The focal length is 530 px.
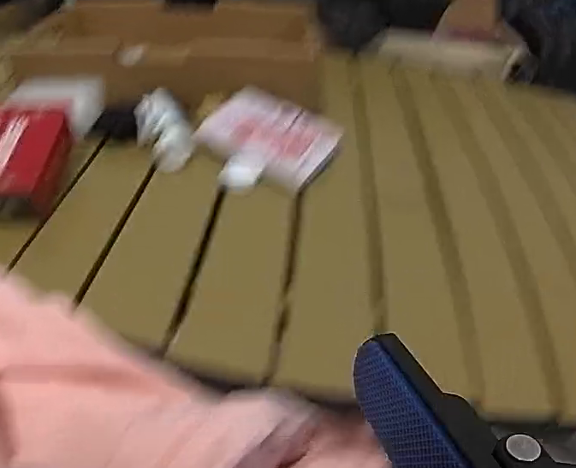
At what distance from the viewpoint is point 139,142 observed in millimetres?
436

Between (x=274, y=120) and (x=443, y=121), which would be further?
(x=443, y=121)

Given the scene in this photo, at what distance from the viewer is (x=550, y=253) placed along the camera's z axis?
38.3cm

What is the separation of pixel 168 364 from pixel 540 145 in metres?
0.461

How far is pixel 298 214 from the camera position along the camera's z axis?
393mm

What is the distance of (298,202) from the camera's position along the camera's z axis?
0.404 metres

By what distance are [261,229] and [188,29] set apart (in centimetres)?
35.7

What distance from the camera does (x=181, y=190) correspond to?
1.290ft

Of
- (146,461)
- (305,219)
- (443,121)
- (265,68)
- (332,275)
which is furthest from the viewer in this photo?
(443,121)

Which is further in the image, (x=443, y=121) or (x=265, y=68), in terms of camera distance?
(x=443, y=121)

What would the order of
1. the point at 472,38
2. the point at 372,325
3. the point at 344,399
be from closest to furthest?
the point at 344,399
the point at 372,325
the point at 472,38

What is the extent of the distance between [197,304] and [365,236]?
5.32 inches

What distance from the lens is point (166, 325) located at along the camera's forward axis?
0.287 m

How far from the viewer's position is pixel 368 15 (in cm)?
68.4

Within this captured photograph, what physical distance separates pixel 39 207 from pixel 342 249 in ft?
0.700

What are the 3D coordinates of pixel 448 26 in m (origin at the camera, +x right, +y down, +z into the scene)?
(0.281, -0.323, 0.795)

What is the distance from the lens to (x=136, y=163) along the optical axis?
1.375 ft

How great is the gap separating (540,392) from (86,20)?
606mm

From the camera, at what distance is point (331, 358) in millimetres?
287

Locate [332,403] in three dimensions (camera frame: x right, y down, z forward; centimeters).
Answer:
(2.7, 8.8, 26.8)

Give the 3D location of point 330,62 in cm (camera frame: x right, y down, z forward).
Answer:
(6.2, -21.5, 65.2)

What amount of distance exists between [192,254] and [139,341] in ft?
0.262

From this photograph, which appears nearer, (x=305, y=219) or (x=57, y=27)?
(x=305, y=219)
